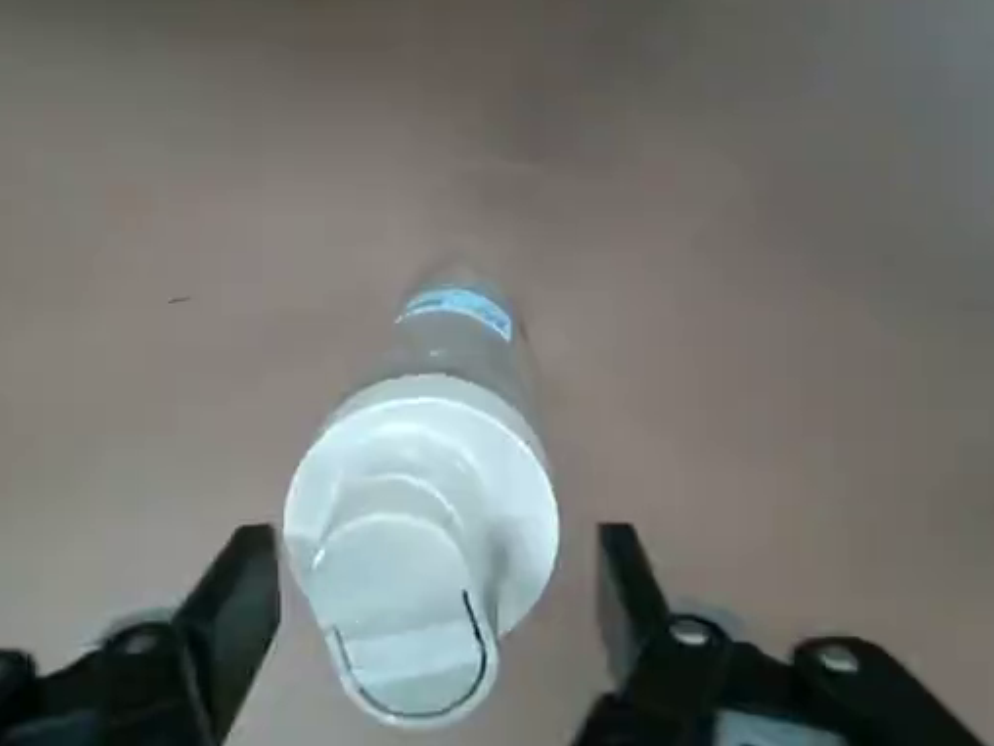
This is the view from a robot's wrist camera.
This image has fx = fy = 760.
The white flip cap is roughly 0.058 m across.
